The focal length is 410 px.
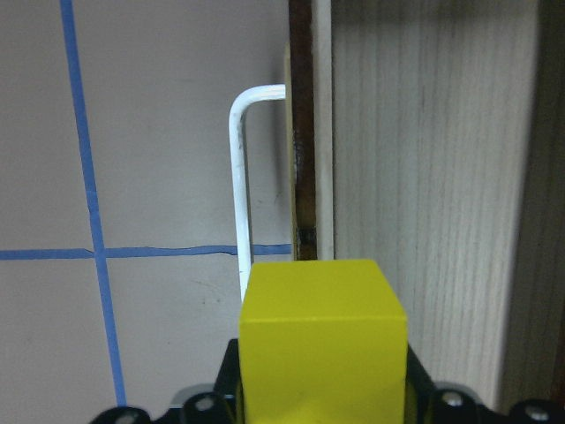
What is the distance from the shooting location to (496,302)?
269 millimetres

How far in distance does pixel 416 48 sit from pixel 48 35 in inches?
11.87

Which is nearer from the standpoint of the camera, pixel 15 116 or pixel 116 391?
pixel 15 116

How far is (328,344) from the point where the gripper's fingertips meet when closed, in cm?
3.7

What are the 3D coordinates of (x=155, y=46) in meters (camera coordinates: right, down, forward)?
(-0.110, -0.142, 0.347)

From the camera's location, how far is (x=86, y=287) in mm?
401

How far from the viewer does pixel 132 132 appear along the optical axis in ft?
1.20

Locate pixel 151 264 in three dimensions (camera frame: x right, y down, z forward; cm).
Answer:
(-12.9, 4.9, 39.5)

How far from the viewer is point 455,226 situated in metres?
0.26

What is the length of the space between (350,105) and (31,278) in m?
0.35

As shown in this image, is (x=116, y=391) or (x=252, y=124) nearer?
(x=252, y=124)

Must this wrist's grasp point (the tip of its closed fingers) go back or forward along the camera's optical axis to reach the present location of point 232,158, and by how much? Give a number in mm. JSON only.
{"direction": "forward", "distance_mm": 58}

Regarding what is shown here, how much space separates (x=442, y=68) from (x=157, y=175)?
255 mm

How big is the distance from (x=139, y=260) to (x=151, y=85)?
163 mm

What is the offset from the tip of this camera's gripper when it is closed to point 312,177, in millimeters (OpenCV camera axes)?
(0, -74, 20)

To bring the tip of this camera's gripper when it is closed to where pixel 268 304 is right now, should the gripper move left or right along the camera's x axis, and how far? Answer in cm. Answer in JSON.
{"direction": "left", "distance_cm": 1.8}

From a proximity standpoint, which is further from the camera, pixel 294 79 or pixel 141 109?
pixel 141 109

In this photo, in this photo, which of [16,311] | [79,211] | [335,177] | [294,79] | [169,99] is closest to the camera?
[294,79]

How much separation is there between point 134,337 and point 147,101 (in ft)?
0.77

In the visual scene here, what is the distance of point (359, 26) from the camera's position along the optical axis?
0.23 metres

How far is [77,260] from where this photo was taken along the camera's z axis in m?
0.39

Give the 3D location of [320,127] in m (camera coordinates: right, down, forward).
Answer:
(0.016, -0.039, 0.185)

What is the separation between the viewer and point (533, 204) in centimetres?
25.2

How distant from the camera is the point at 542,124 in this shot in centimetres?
24.0

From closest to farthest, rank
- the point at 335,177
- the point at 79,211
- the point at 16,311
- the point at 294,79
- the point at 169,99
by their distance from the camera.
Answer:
1. the point at 294,79
2. the point at 335,177
3. the point at 169,99
4. the point at 79,211
5. the point at 16,311

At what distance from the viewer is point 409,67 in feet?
0.77

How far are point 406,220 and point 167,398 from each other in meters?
0.33
